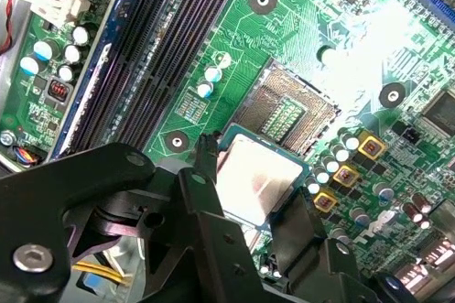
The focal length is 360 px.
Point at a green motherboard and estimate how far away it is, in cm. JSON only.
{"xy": [426, 60], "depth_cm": 16.2}
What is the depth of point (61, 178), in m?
0.086
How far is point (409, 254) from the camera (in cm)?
22.0
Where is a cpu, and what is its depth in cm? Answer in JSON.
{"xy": [254, 174], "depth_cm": 14.5}
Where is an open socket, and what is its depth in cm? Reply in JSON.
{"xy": [293, 106], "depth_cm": 17.3}
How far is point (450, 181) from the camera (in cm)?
19.4
